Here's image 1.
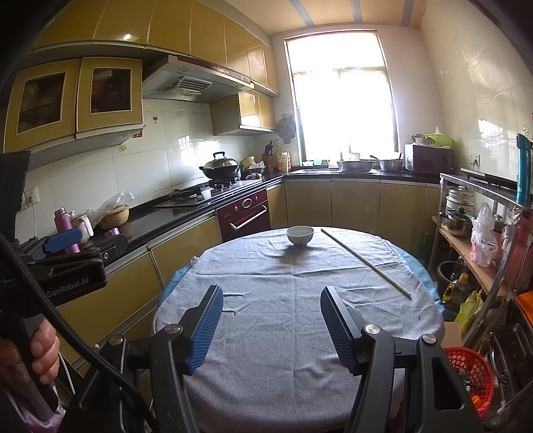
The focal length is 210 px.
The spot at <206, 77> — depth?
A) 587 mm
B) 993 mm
B) 993 mm

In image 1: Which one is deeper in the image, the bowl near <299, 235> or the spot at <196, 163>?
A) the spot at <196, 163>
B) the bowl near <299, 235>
A) the spot at <196, 163>

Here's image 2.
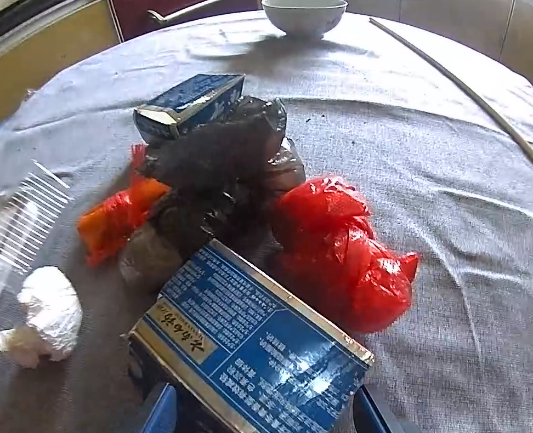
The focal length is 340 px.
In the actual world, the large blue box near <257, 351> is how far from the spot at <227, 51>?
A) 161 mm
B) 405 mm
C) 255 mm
B) 405 mm

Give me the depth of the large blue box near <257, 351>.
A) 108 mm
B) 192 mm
A) 108 mm

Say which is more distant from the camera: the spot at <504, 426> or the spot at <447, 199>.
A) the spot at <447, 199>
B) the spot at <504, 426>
A) the spot at <447, 199>

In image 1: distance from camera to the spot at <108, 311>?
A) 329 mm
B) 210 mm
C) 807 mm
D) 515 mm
D) 515 mm

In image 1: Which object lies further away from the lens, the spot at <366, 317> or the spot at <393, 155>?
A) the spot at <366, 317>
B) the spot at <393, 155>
B) the spot at <393, 155>

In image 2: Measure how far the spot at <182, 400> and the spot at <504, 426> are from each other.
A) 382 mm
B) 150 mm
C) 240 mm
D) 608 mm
B) 150 mm

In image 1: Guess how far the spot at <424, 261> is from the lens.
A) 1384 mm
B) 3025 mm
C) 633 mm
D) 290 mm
A) 1384 mm

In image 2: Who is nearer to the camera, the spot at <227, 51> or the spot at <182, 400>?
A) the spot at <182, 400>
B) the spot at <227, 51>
A) the spot at <182, 400>

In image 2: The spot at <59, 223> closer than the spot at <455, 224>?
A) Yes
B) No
B) No

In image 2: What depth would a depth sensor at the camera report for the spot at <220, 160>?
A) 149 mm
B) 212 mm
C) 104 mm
A) 149 mm

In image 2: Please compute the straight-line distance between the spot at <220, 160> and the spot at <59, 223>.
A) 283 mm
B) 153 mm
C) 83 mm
B) 153 mm

